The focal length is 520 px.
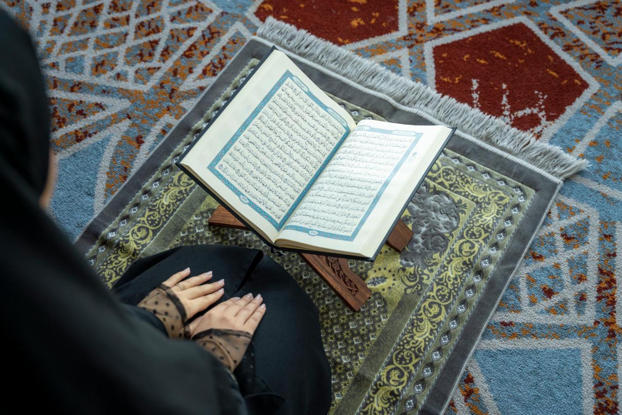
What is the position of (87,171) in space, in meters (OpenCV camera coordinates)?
(-0.68, -0.11, 1.56)

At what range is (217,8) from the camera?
5.81 feet

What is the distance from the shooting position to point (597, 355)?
1.28 m

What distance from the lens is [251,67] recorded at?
1.67 m

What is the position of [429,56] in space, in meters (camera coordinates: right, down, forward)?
(0.38, -0.48, 1.64)

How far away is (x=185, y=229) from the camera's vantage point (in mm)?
1476

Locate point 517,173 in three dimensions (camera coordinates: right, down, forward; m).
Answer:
(0.58, -0.10, 1.46)

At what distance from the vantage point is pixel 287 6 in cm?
174

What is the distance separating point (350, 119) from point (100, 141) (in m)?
0.86

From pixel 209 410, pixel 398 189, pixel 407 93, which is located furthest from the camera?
pixel 407 93

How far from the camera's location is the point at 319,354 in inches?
40.3

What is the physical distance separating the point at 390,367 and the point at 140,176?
0.90 m

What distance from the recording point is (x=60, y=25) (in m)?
1.79

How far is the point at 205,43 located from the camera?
1.71 metres

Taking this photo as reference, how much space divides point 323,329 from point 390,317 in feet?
0.58

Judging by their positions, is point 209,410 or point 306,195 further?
point 306,195

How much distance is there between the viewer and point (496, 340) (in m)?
1.31

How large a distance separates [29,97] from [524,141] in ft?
4.32

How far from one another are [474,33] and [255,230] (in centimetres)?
107

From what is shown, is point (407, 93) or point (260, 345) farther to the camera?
point (407, 93)

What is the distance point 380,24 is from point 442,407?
3.88ft

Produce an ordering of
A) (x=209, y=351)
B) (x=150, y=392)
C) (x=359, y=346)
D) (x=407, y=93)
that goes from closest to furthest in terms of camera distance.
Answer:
(x=150, y=392) < (x=209, y=351) < (x=359, y=346) < (x=407, y=93)

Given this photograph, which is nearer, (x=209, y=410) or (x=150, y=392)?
(x=150, y=392)
